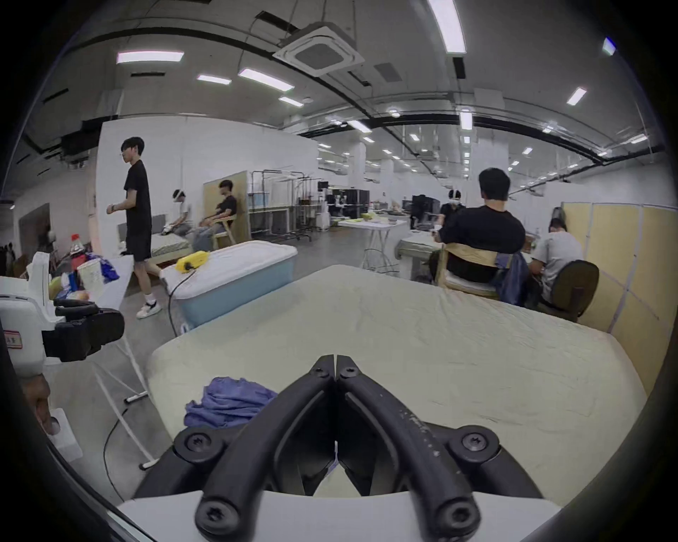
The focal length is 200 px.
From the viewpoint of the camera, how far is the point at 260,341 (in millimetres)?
574

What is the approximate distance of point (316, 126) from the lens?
6384 mm

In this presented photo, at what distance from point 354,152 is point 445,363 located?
306.07 inches

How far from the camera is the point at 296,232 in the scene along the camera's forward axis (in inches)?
181.06

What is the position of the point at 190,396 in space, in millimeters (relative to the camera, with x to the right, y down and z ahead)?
(-370, 309, 340)

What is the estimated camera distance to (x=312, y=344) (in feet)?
1.908

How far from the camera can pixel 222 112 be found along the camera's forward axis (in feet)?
12.387

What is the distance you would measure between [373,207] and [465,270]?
6605 mm

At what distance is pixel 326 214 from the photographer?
5.379 m

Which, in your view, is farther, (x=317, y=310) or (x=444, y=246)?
(x=444, y=246)

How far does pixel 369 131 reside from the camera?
17.972 feet

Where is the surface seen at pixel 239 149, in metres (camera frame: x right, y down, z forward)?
(-2.456, -3.007, 3.935)

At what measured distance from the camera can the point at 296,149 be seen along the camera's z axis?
540.0 cm

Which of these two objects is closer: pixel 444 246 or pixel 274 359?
pixel 274 359

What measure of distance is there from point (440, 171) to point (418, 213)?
12.617ft

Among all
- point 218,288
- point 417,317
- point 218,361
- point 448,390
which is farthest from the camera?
point 417,317

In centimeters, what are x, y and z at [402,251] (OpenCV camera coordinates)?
(69.6, -22.7, 212.7)

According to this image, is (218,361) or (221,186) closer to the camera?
(218,361)

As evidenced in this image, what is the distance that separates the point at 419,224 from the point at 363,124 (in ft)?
12.535

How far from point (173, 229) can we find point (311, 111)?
21.702 ft

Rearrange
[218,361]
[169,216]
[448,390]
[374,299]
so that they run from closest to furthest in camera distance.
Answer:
1. [448,390]
2. [218,361]
3. [374,299]
4. [169,216]

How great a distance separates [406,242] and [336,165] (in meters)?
6.331

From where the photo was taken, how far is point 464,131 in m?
4.526
